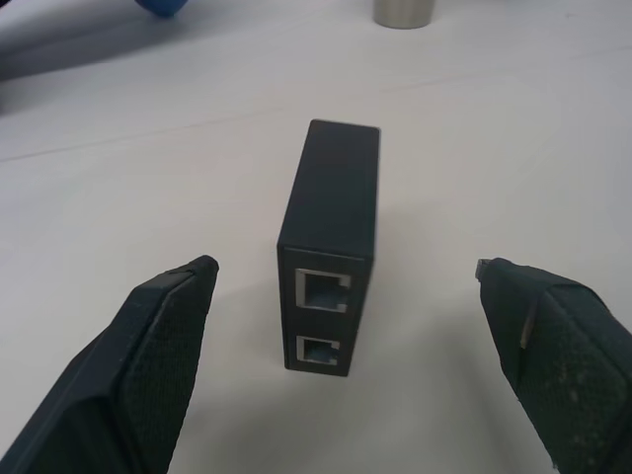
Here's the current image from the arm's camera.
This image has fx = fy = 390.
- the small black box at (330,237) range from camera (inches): 3.2
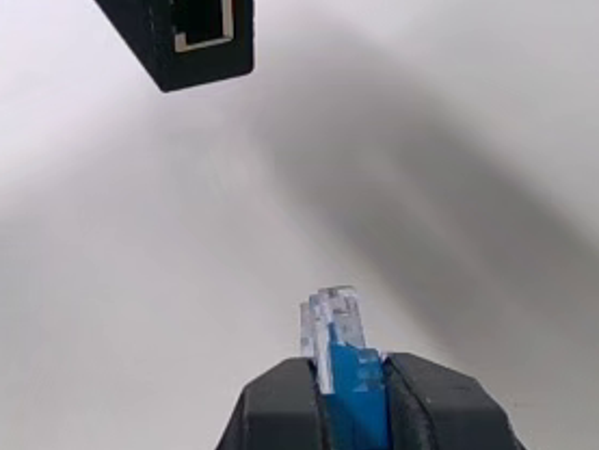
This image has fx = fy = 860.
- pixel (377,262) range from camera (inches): 10.9
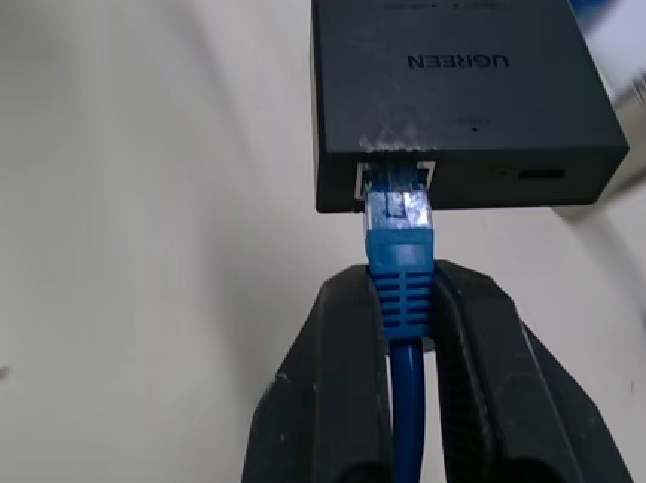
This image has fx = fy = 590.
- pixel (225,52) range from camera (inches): 9.7
